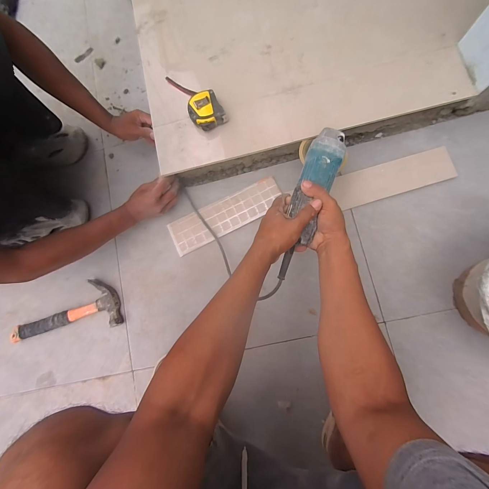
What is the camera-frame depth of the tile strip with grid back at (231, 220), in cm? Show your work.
Edge pixels: (172, 241), (279, 187)
True span parallel to the image plane ≈ 30.0 cm
Apparent span = √((279 - 172)² + (241 - 187)²) = 120 px
Focal length ≈ 240 px
Distance from the camera = focal length × true span / apparent span = 240 × 30.0 / 120 = 60.0 cm
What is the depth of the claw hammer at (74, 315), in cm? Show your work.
Edge pixels: (10, 335), (123, 317)
True span parallel to the image plane ≈ 29.1 cm
Apparent span = √((123 - 10)² + (335 - 317)²) = 114 px
Distance from the camera = focal length × true span / apparent span = 240 × 29.1 / 114 = 61.3 cm
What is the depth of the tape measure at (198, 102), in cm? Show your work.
Edge pixels: (171, 78), (203, 131)
True span parallel to the image plane ≈ 13.8 cm
Apparent span = √((203 - 171)² + (131 - 78)²) = 62 px
Distance from the camera = focal length × true span / apparent span = 240 × 13.8 / 62 = 53.4 cm
